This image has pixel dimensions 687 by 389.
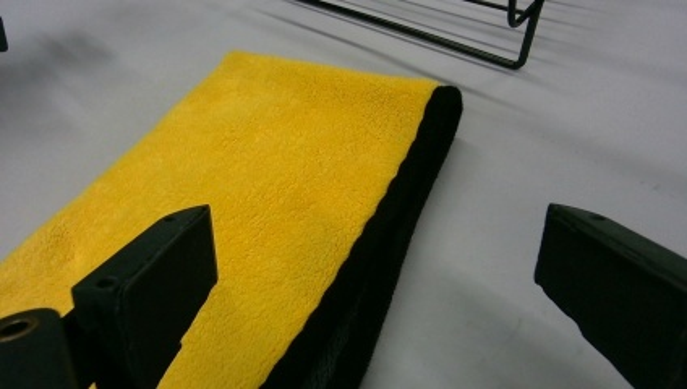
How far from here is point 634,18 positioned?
0.644ft

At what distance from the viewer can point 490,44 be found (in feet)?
0.679

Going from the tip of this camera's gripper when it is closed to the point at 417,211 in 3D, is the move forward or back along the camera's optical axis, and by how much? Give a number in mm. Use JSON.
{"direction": "forward", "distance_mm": 37}

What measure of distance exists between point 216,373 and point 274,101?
0.132m

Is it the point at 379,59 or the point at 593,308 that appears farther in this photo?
the point at 379,59

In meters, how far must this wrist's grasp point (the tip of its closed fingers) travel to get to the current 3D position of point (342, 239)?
0.029

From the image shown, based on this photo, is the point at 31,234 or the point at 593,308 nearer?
the point at 593,308

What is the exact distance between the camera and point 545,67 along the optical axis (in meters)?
0.188

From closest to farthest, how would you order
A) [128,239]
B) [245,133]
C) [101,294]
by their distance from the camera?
[101,294] → [128,239] → [245,133]

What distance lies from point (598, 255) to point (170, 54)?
0.984 feet

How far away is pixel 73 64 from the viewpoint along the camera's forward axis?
0.968 feet

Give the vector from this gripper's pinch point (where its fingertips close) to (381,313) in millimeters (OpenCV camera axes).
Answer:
(6, 38, 18)

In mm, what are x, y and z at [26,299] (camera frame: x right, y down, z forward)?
(-142, 47, 157)

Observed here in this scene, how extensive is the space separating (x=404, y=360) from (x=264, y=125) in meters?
0.126

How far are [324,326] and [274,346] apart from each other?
1.9 cm

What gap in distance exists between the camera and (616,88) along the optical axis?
17.1 centimetres

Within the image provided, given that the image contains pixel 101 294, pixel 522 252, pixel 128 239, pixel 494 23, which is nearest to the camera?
pixel 101 294

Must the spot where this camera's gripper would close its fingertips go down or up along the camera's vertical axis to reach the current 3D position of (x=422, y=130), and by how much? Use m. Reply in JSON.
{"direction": "up", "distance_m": 0.035}

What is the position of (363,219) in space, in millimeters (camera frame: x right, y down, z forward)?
(8, 10, 141)

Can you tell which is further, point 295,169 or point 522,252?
point 295,169

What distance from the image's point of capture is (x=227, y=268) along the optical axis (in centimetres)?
14.0

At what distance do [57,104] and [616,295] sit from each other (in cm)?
34.3

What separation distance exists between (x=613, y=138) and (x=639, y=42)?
0.072 meters

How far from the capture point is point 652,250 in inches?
2.61

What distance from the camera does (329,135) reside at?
167mm

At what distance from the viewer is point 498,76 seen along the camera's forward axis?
19.1cm

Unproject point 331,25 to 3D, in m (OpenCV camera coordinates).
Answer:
(-0.008, -0.121, 0.251)
